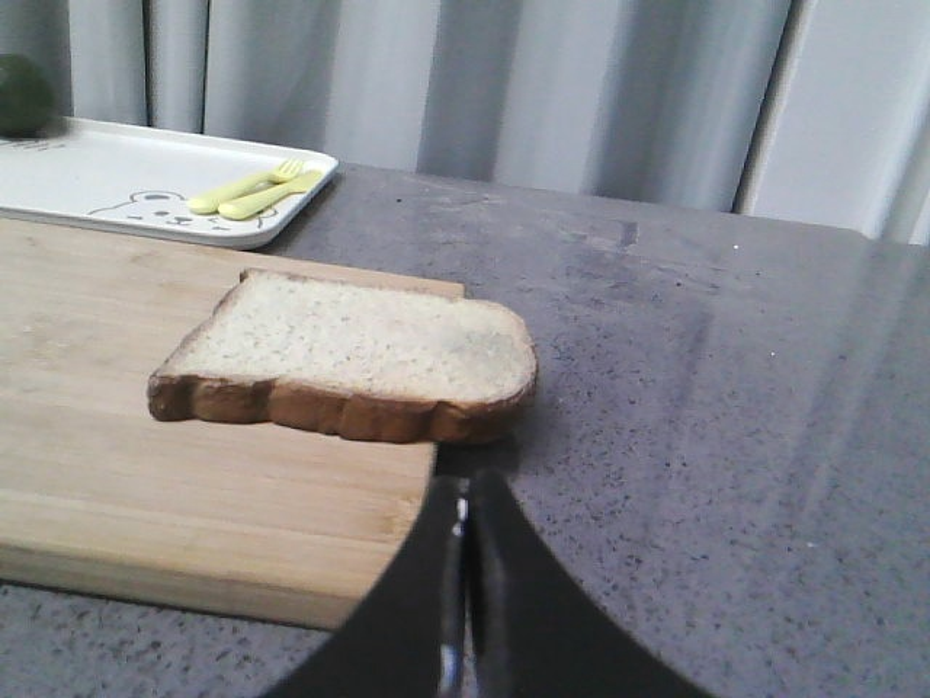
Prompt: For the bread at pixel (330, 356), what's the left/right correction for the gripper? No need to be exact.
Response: Best guess: 5 centimetres to the left.

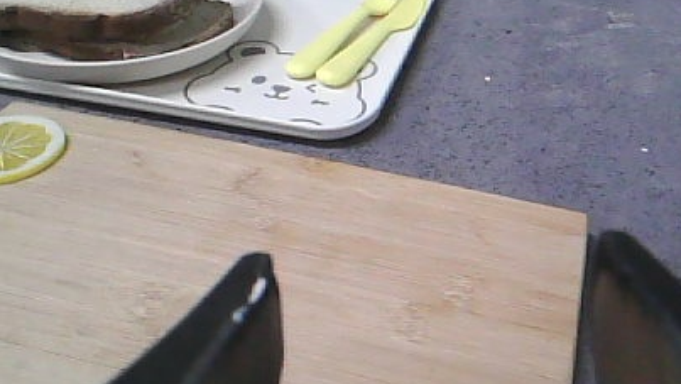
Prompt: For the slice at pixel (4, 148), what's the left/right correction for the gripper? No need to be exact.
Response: Best guess: 22 centimetres to the left.

